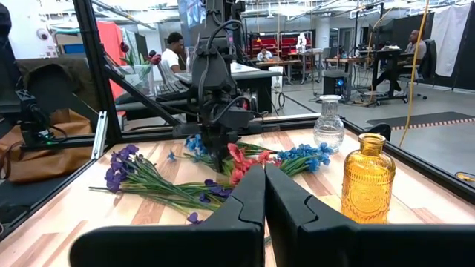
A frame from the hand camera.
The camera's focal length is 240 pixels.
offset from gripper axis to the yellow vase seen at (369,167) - right 16 centimetres and down 9 centimetres
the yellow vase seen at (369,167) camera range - 31 centimetres
